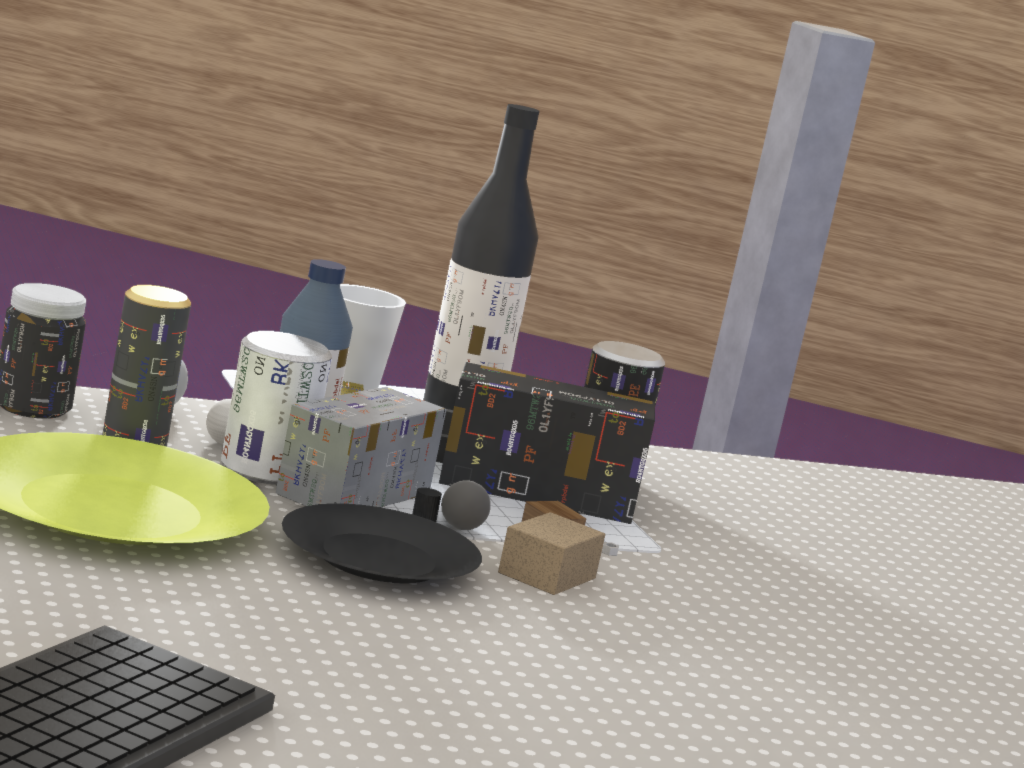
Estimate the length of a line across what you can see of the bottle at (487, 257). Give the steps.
True size ≈ 7.3 cm
Opposite edges: (453, 250), (531, 266)
Apparent size = √((531 - 453)² + (266 - 250)²) = 80 px
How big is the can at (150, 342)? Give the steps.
True size ≈ 12.4 cm
Opposite edges: (134, 439), (160, 287)
Apparent size = √((160 - 134)² + (439 - 287)²) = 154 px
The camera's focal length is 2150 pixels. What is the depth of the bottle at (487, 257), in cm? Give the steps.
Depth = focal length · true size / apparent size = 2150 · 7.3 / 80 = 196.2 cm
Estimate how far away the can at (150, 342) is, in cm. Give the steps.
Depth = focal length · true size / apparent size = 2150 · 12.4 / 154 = 173.1 cm
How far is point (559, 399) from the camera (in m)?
1.81
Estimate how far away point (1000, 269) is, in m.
5.05
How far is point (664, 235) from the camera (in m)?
5.19
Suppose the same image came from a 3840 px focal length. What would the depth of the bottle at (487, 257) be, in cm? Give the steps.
Depth = focal length · true size / apparent size = 3840 · 7.3 / 80 = 350.4 cm
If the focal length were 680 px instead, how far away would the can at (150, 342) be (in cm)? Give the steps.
Depth = focal length · true size / apparent size = 680 · 12.4 / 154 = 54.8 cm
